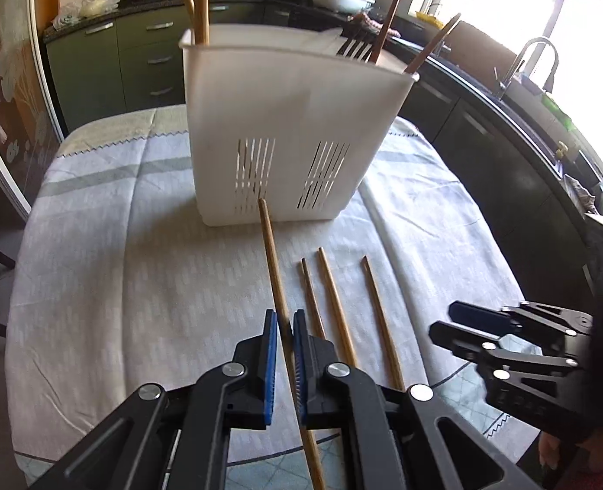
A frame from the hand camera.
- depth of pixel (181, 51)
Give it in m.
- 1.108 m.
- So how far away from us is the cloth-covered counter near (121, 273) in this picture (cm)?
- 18.1 cm.
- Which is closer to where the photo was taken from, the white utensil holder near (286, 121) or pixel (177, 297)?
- The white utensil holder near (286, 121).
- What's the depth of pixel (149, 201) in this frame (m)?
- 0.224 m.
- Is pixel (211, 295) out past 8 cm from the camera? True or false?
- True.
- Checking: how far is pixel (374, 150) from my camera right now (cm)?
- 18.6 cm.
